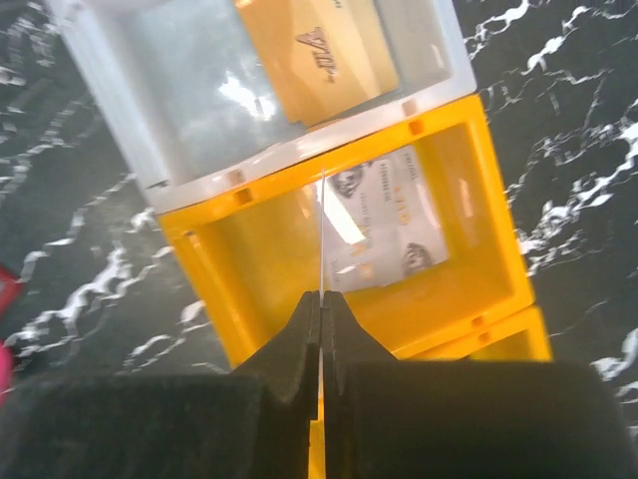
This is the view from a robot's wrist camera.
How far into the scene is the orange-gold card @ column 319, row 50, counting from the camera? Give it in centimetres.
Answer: 26.2 cm
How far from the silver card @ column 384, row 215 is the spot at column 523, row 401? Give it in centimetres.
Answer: 25.5 cm
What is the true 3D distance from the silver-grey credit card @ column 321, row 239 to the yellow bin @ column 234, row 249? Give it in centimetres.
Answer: 5.8 cm
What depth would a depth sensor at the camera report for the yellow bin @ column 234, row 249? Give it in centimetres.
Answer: 28.6 cm
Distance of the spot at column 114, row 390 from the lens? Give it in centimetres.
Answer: 4.3 cm
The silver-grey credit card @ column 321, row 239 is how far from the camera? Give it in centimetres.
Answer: 29.1 cm
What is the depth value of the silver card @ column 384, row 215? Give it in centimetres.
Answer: 29.2 cm
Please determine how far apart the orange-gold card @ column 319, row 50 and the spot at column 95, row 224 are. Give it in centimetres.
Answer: 17.8 cm
